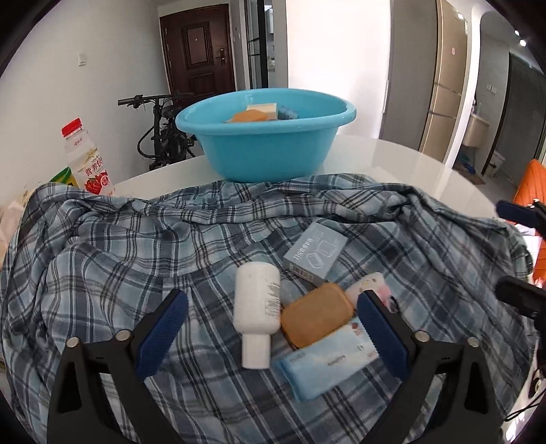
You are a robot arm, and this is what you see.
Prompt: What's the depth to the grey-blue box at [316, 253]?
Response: 20.9 centimetres

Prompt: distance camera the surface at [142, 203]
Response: 25.4 centimetres

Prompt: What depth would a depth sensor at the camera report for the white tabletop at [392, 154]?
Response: 41.8 centimetres

